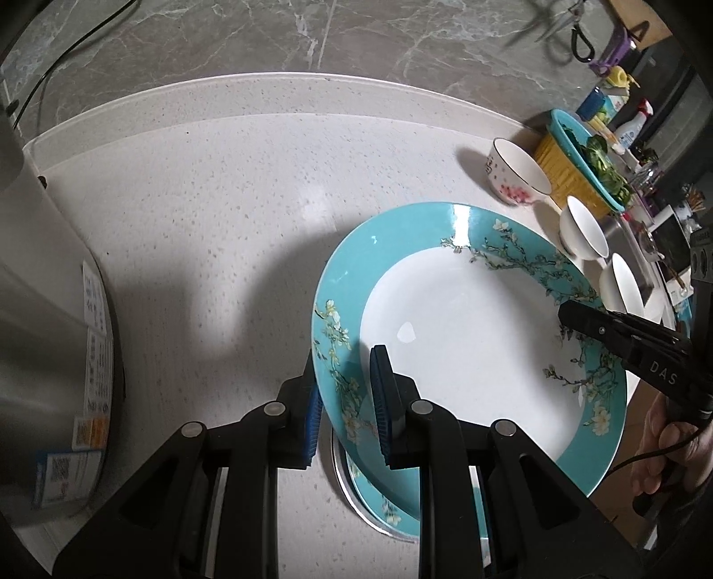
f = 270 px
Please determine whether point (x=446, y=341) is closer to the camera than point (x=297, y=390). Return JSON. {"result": false}
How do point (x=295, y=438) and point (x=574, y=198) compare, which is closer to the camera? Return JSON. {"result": "point (x=295, y=438)"}
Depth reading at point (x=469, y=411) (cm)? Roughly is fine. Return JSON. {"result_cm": 14}
